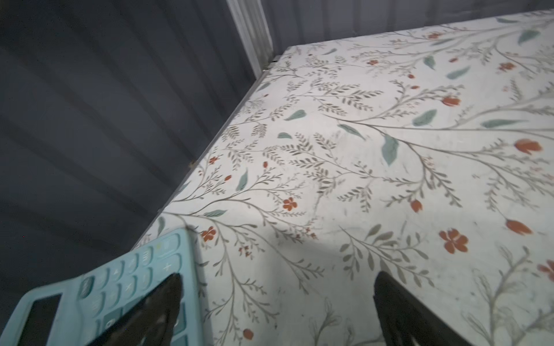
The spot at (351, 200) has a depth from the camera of 17.8 centimetres.
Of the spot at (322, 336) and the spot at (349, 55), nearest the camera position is the spot at (322, 336).
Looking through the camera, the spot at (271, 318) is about 14.4 centimetres away.
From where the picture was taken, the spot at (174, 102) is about 31.5 centimetres away.
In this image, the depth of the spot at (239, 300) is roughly 15.8 centimetres.
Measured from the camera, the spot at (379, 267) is 14.2 centimetres away.
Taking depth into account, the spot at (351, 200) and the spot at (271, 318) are 11.1 centimetres apart.
